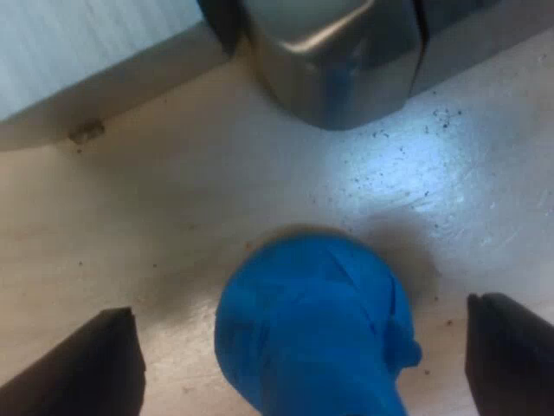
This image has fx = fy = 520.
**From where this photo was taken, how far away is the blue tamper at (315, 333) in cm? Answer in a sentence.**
The depth is 10.0cm.

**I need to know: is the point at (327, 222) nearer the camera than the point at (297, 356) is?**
Nope

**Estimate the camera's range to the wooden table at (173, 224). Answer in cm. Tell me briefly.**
Estimated at 13.7cm.

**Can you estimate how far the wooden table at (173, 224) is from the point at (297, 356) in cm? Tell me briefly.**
About 5.9cm, straight-line.

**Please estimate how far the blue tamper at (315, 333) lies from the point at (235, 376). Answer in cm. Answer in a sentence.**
My estimate is 3.4cm.

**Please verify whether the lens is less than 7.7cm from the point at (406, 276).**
Nope

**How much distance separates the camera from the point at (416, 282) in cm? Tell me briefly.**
Approximately 14.2cm.

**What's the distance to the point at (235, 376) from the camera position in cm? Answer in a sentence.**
The camera is 12.4cm from the point at (235, 376).

